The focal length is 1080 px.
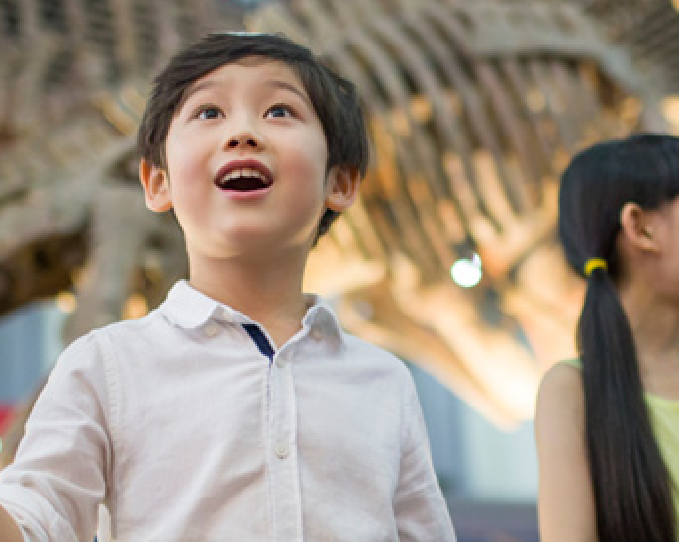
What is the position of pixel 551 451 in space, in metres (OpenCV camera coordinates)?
(0.20, 0.17, 1.04)

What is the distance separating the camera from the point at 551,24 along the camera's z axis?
295cm

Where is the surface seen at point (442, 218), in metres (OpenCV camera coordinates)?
(0.26, -0.13, 2.79)

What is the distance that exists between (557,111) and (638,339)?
171 centimetres

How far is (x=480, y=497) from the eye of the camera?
6712 millimetres

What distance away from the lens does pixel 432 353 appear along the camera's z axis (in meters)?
3.22

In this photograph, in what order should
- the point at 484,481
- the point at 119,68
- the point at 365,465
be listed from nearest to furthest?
the point at 365,465 < the point at 119,68 < the point at 484,481

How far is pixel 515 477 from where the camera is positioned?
7087mm

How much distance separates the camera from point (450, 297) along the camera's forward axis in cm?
284

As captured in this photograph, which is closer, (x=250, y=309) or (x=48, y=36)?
(x=250, y=309)

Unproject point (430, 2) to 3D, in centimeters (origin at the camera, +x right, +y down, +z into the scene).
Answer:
(25, -72, 293)

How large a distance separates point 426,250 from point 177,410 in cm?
203

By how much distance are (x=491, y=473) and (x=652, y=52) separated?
12.5ft

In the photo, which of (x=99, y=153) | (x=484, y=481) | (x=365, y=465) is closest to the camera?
(x=365, y=465)

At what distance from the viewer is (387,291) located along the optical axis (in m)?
3.06

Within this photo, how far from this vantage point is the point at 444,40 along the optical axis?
287 cm

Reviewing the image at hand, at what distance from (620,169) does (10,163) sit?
5.52 feet

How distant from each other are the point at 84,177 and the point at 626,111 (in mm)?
1464

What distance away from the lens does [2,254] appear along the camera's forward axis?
7.24 feet

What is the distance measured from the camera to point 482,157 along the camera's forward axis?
2830 millimetres

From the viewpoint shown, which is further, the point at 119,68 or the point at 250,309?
the point at 119,68

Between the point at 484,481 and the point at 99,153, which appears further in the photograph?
the point at 484,481

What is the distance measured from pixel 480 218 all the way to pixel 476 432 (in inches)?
180
